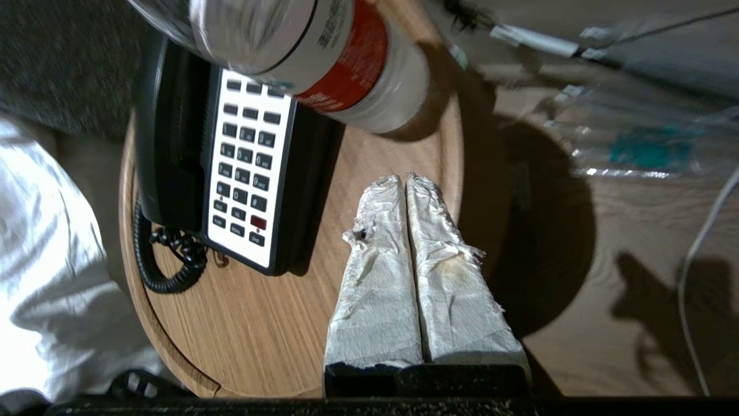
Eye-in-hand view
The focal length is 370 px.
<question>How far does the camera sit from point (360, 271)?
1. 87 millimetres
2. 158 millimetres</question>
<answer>1.</answer>
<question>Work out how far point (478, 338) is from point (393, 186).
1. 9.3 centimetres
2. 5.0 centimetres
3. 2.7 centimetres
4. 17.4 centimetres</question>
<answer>2.</answer>
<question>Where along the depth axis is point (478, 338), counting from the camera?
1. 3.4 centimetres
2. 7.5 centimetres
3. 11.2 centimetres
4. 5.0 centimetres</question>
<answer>2.</answer>
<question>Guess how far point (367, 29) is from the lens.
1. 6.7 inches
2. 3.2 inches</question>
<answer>1.</answer>
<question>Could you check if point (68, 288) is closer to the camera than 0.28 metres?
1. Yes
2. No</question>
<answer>2.</answer>
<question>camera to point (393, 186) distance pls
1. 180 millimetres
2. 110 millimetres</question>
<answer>2.</answer>
